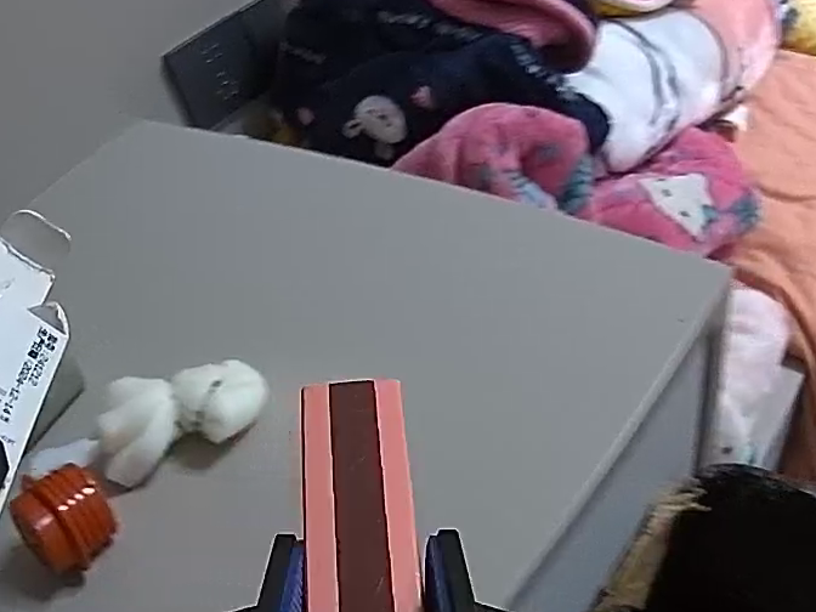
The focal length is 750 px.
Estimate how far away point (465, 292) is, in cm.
32.9
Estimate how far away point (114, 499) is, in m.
0.302
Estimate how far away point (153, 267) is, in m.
0.417
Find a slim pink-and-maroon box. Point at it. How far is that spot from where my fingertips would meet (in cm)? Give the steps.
Where the fingertips would meet: pixel (375, 580), depth ≈ 12.9 cm
Slim pink-and-maroon box: pixel (363, 565), depth ≈ 11.1 cm
Ahead = object depth − fingertip depth = 11.1 − 12.9 = -1.8 cm
Right of the fingertips ≈ -0.2 cm
Down from the fingertips ≈ -0.8 cm
Straight-line distance = √(ahead² + right² + down²) = √((-1.8)² + (-0.2)² + (-0.8)²) = 2.0 cm
